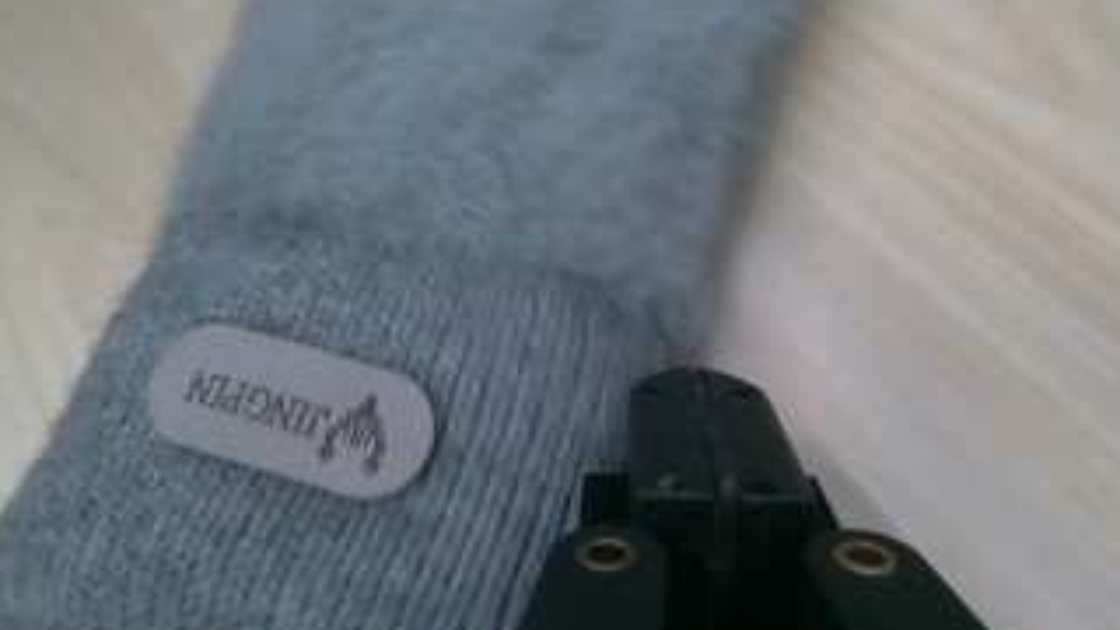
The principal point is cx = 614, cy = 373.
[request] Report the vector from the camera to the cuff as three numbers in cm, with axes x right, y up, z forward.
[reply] -2.0, -1.3, 9.4
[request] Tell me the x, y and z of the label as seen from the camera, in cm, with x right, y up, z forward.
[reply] -4.2, -0.5, 9.8
